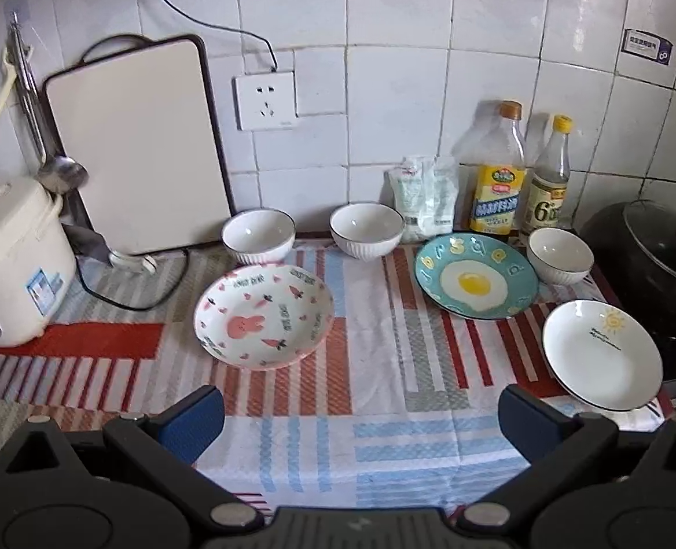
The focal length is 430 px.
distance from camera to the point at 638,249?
57.7 cm.
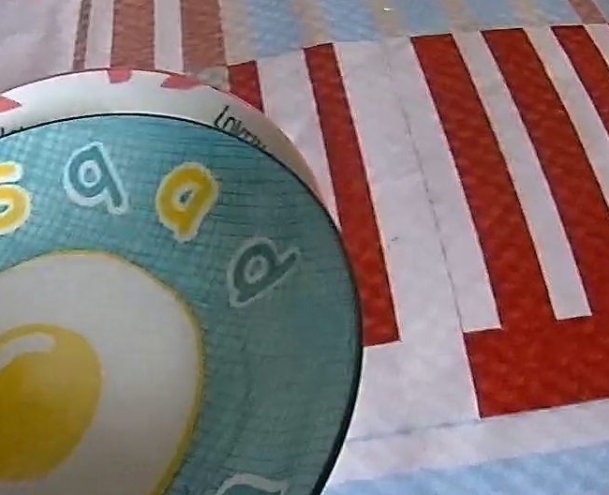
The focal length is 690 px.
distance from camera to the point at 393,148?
26.1 cm.
